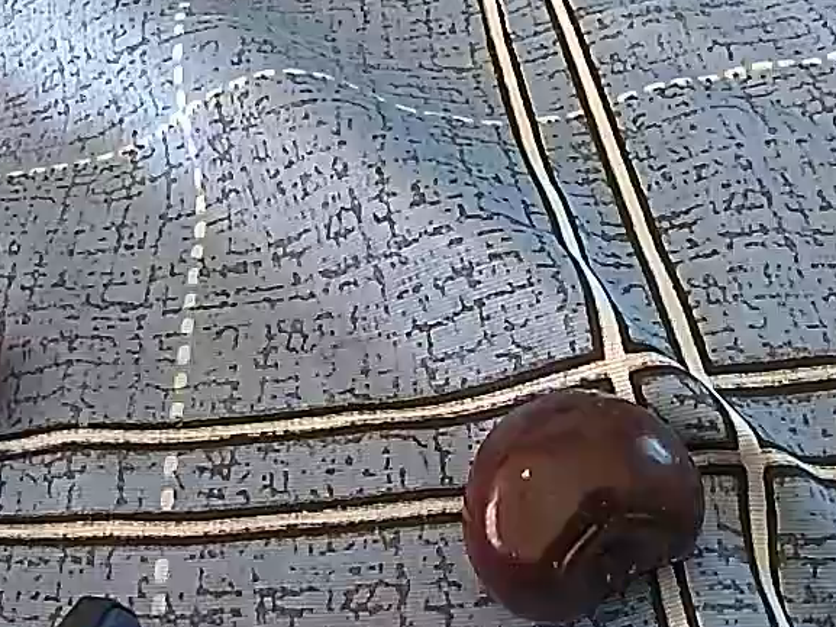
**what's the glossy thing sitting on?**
wrinkled patterned fabric with stripes

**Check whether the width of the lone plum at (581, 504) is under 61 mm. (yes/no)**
yes

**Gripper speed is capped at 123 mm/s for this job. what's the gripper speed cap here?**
123 mm/s

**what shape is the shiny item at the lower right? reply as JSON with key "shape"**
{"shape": "round"}

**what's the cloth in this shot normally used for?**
covering a surface

